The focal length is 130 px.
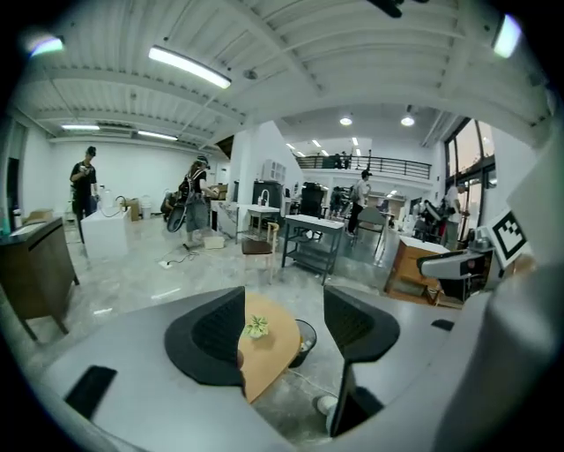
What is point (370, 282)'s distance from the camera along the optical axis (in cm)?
158.5

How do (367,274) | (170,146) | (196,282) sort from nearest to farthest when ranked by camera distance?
1. (196,282)
2. (367,274)
3. (170,146)

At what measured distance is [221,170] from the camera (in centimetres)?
492.4

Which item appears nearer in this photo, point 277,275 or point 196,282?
point 196,282

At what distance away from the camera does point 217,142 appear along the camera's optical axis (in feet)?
12.449

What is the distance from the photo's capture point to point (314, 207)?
2.894 metres

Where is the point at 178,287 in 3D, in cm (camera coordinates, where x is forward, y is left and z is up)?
(109.9, 113.0, -67.7)

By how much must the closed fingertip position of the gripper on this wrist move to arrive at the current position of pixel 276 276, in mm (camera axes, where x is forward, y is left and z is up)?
(1568, 125, -652)

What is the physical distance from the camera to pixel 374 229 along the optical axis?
213.2cm

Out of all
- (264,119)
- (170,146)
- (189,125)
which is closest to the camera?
(264,119)

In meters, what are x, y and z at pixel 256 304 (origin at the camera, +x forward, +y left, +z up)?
(0.624, 0.153, -0.423)

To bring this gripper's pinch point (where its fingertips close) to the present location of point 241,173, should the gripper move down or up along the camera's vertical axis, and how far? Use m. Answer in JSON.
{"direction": "up", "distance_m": 1.140}

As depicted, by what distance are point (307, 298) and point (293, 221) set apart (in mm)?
957

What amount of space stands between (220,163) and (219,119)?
2.372 m

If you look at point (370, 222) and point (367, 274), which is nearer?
point (367, 274)

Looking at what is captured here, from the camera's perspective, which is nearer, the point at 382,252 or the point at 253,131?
the point at 382,252

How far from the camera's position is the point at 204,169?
1890 mm

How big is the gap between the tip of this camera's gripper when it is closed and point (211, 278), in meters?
1.660

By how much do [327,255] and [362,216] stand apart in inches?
36.77

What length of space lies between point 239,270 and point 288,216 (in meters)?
0.993

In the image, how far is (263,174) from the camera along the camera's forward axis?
4.159 m

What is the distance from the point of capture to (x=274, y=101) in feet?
6.507

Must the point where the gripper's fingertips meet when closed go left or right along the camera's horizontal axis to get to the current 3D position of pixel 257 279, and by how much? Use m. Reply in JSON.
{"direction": "left", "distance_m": 0.347}

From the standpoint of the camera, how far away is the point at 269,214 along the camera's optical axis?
238.1 cm

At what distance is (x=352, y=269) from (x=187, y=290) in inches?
82.24

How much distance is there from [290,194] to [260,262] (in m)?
4.149

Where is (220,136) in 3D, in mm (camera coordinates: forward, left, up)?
(3335, 1936, 2620)
